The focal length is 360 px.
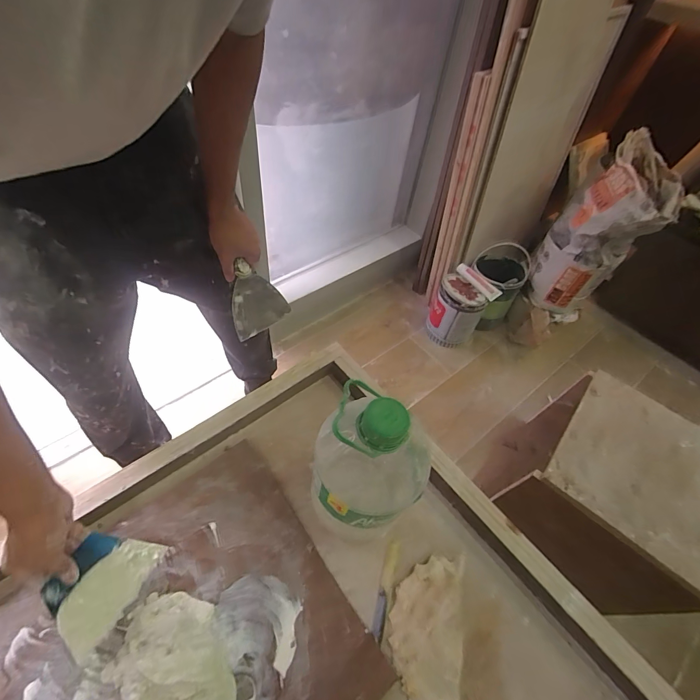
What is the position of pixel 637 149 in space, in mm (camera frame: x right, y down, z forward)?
(616, -432, 815)

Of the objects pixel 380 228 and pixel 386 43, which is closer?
pixel 386 43

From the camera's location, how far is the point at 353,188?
1100 millimetres

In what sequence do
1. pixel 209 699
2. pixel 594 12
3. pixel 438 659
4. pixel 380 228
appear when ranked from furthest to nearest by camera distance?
1. pixel 380 228
2. pixel 594 12
3. pixel 438 659
4. pixel 209 699

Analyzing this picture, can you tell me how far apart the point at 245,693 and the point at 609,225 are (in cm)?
107.9

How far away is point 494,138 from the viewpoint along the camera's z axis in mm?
860

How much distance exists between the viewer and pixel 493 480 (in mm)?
1025

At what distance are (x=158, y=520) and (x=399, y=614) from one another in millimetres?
384

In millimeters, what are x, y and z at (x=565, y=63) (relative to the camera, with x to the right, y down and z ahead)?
(470, -628, 818)

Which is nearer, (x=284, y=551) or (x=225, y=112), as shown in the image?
(x=225, y=112)

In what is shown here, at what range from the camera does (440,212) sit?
1.073 meters

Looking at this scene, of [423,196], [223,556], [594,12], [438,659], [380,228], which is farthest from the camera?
[380,228]

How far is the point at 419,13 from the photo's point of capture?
0.807m

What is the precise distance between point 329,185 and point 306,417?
0.670m

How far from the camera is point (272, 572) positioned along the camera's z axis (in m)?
0.534

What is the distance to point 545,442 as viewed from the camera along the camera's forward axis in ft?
3.235

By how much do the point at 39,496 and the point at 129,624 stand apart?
0.762 ft

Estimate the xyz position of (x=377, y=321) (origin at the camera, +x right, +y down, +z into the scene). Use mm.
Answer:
(93, -99, 1283)

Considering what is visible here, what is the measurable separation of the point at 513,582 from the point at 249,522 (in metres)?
0.409

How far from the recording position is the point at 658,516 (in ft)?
2.170

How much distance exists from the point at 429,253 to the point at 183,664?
1123mm

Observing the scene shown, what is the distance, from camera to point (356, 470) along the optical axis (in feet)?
1.417
